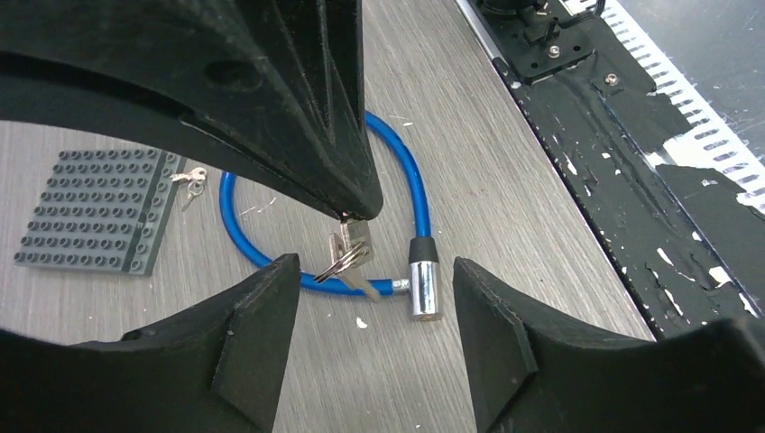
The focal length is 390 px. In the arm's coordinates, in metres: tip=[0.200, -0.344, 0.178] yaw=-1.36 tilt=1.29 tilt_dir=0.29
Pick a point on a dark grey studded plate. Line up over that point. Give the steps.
Dark grey studded plate: pixel (102, 212)
Spot straight below the gripper: (374, 265)
Error right in the picture ~ -0.309 m
Error up in the picture ~ 0.112 m
Picture right, in the arm's axes = (cos(yaw), sin(yaw)) = (cos(-1.36), sin(-1.36)) = (0.209, -0.978)
Picture up, in the arm's axes = (-sin(yaw), cos(yaw)) = (0.978, 0.209)
Move = error right * picture right + error up * picture up = -0.309 * (0.209, -0.978) + 0.112 * (0.978, 0.209) = (0.045, 0.326) m
Target = tip + move = (0.200, -0.344) + (0.045, 0.326) = (0.245, -0.018) m
Length of the move = sqrt(0.045**2 + 0.326**2) = 0.329 m
Lined up already (within 0.02 m)? 0.329 >= 0.02, so no
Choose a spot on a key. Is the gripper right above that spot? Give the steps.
Key: pixel (195, 188)
Spot straight below the gripper: (374, 265)
Error right in the picture ~ -0.226 m
Error up in the picture ~ 0.138 m
Picture right, in the arm's axes = (cos(yaw), sin(yaw)) = (cos(-1.36), sin(-1.36)) = (0.209, -0.978)
Picture up, in the arm's axes = (-sin(yaw), cos(yaw)) = (0.978, 0.209)
Move = error right * picture right + error up * picture up = -0.226 * (0.209, -0.978) + 0.138 * (0.978, 0.209) = (0.088, 0.250) m
Target = tip + move = (0.200, -0.344) + (0.088, 0.250) = (0.288, -0.094) m
Length of the move = sqrt(0.088**2 + 0.250**2) = 0.265 m
Lined up (within 0.02 m)? 0.265 >= 0.02, so no
